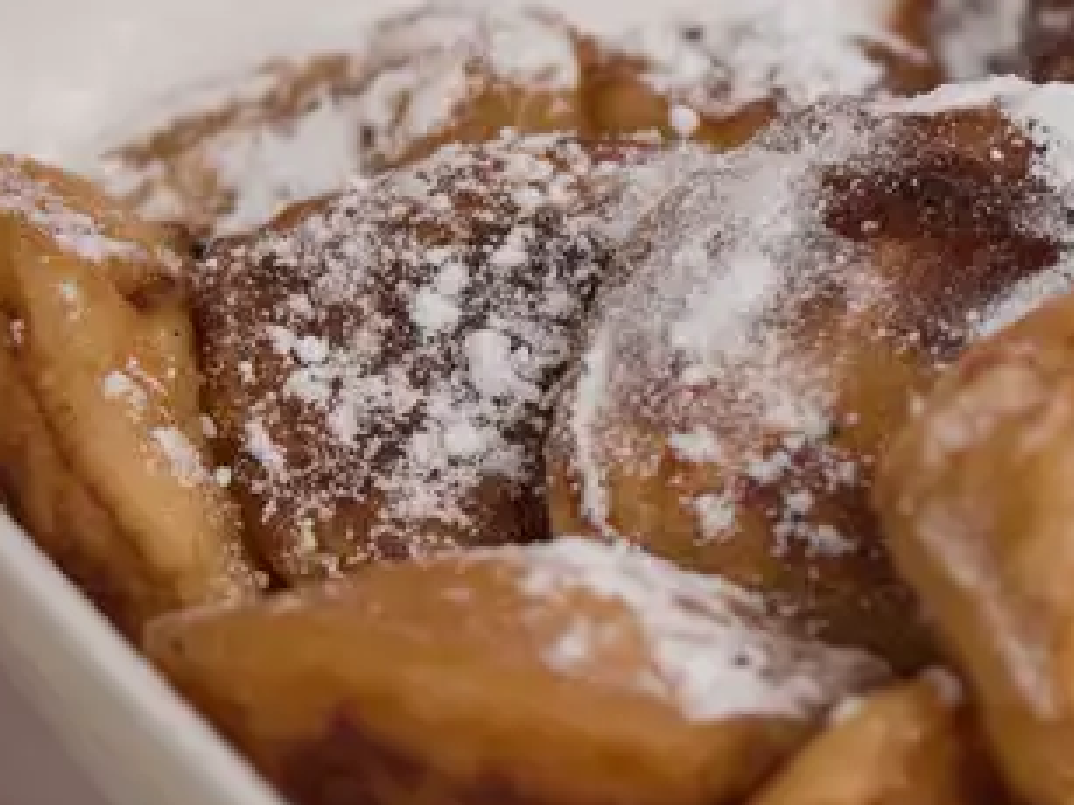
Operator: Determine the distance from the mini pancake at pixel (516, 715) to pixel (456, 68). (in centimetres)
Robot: Close to 9.9 centimetres.
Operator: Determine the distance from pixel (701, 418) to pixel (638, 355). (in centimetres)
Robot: Close to 0.8 centimetres.
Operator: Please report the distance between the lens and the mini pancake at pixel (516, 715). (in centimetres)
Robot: Somewhere near 27.8 centimetres.
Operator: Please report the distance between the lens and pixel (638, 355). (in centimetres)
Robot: 31.8 centimetres or so.
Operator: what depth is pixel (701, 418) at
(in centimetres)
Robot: Close to 31.3 centimetres.
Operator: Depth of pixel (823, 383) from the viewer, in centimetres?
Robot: The camera is 31.6 centimetres from pixel (823, 383).
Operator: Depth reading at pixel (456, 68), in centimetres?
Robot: Close to 36.7 centimetres.
